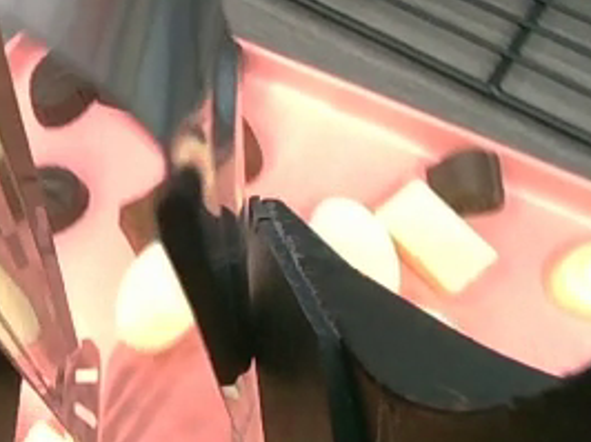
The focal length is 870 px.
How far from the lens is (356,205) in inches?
11.78

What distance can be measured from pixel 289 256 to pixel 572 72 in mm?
251

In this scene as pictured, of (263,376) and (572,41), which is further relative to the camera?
(572,41)

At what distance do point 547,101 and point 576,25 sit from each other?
0.119 feet

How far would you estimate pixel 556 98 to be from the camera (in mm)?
333

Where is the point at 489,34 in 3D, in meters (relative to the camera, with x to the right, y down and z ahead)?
(0.074, -0.072, 0.343)

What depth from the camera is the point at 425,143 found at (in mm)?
321

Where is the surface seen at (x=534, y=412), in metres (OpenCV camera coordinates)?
(0.011, 0.009, 0.046)

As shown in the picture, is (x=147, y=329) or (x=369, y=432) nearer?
(x=369, y=432)

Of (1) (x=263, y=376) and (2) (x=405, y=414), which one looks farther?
(1) (x=263, y=376)

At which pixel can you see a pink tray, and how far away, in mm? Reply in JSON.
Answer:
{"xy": [332, 123], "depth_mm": 326}

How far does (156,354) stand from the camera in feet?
0.96

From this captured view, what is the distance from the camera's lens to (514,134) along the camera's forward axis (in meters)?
0.33

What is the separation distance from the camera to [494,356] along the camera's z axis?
88 millimetres

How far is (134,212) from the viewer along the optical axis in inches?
12.22

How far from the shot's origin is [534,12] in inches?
13.51

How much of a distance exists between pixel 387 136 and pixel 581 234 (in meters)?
0.07
